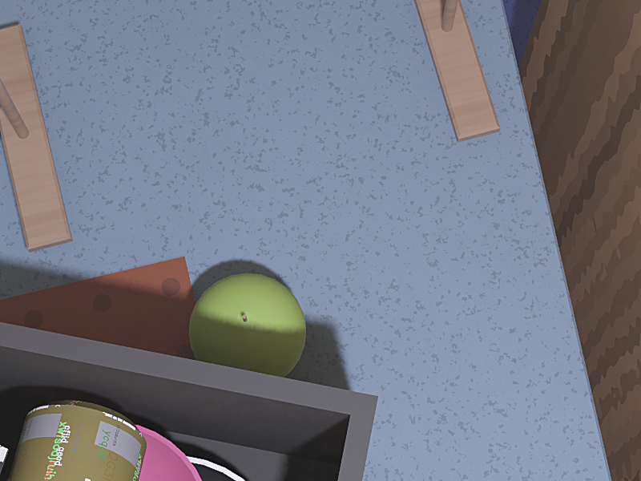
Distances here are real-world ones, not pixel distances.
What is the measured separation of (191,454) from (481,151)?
28.5cm

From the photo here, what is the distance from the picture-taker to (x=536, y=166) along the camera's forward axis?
1.11 metres

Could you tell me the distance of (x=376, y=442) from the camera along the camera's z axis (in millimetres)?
1065

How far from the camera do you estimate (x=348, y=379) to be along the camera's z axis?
1.08 metres

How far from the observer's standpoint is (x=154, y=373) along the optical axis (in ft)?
2.80

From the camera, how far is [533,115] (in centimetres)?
161.6

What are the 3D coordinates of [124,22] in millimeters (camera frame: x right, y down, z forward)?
(-137, -153, 1141)

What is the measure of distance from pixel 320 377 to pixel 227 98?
0.677ft

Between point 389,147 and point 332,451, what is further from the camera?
point 389,147

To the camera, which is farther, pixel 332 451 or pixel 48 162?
pixel 48 162

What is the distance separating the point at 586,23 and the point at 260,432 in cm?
51.5

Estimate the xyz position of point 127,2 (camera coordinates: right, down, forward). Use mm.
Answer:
(-136, -167, 1145)

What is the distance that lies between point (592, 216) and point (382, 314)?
15.66 inches

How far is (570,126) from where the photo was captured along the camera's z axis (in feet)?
4.75

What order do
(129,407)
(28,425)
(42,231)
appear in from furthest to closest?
(42,231) > (129,407) > (28,425)

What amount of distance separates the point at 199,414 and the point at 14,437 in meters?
0.17

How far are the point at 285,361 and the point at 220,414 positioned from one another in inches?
3.71

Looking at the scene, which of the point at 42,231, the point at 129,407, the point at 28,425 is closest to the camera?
the point at 28,425

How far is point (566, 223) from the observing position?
5.074ft

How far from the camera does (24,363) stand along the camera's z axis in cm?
90.0

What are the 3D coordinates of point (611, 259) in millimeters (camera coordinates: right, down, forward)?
(247, 16, 1380)

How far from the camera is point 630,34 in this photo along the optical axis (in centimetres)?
119.0
